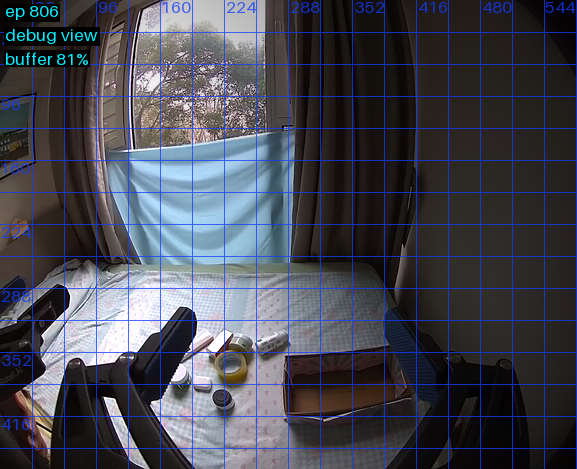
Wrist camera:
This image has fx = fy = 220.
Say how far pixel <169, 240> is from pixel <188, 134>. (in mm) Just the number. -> 664
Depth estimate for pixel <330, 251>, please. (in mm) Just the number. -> 1123
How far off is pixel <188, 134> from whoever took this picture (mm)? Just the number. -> 1027
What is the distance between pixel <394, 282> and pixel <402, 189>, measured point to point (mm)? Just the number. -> 506
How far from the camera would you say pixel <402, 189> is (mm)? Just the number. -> 887
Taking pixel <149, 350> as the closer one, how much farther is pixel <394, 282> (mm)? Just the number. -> 1023
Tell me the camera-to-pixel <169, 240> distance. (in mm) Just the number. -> 1277
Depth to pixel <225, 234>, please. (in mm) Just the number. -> 1269
